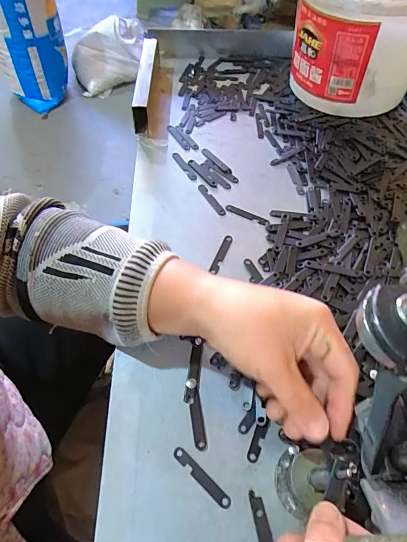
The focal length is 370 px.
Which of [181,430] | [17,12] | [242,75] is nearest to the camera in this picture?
[181,430]

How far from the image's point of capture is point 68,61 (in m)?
1.860

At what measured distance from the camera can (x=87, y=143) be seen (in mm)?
1717

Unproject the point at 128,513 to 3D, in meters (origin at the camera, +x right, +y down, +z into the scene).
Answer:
(-0.052, 0.167, 0.257)

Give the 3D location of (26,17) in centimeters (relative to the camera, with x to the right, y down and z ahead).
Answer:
(-69.4, -99.9, 146.5)

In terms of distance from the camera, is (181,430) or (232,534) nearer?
(232,534)

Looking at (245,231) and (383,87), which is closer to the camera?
(245,231)

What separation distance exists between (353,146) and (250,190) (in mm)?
151

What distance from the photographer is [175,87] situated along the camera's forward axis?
546 mm

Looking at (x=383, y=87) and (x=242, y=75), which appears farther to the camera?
(x=242, y=75)

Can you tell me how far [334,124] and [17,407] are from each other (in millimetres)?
511

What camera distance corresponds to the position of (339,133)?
1.592 feet

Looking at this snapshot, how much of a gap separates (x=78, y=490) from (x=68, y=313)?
1.158 ft

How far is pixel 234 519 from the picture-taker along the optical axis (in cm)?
25.6

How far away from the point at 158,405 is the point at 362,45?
43.8cm

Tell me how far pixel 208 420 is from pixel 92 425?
35.5cm

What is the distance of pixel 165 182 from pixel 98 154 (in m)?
1.392

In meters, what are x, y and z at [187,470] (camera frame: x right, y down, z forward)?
(-0.012, 0.146, 0.272)

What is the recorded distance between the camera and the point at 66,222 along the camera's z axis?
0.313m

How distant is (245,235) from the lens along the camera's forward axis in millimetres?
398

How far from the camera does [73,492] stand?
510 millimetres

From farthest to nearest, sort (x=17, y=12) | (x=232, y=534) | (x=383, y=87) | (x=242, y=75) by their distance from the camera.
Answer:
(x=17, y=12)
(x=242, y=75)
(x=383, y=87)
(x=232, y=534)

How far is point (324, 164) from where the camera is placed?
0.452 meters
